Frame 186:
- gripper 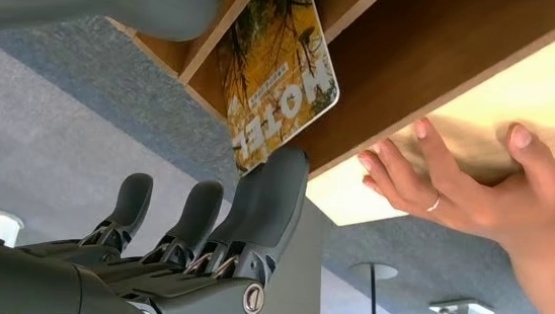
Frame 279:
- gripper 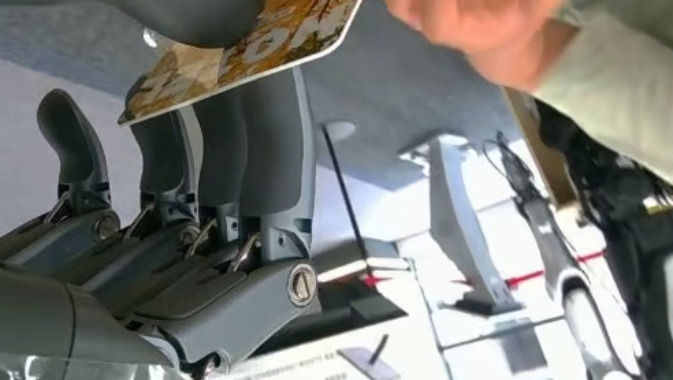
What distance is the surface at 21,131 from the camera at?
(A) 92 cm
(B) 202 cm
(B) 202 cm
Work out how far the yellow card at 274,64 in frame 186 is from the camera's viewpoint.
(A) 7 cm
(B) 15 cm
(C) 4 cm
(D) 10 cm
(B) 15 cm
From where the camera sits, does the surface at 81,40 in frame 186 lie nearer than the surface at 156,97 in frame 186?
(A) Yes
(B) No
(A) Yes
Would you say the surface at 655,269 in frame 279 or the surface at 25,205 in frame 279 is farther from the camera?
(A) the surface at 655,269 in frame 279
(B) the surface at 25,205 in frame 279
(B) the surface at 25,205 in frame 279
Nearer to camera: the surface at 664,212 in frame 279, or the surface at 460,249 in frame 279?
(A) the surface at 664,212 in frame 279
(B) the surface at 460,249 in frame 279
(A) the surface at 664,212 in frame 279
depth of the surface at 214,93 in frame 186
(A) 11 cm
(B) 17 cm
(B) 17 cm
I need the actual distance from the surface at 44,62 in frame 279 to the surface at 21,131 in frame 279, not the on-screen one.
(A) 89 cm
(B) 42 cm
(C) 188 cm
(B) 42 cm
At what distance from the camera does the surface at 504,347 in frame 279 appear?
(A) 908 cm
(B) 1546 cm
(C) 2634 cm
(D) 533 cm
(D) 533 cm
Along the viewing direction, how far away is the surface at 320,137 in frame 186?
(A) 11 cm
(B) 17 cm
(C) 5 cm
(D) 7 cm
(B) 17 cm
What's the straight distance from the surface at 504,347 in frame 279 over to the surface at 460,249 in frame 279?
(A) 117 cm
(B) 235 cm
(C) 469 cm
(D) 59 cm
(B) 235 cm
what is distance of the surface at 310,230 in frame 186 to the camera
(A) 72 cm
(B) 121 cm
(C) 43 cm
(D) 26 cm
(B) 121 cm
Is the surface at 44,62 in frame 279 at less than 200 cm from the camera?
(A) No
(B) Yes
(B) Yes
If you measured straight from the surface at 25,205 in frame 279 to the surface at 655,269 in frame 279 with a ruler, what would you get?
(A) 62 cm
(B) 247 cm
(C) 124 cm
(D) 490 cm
(B) 247 cm
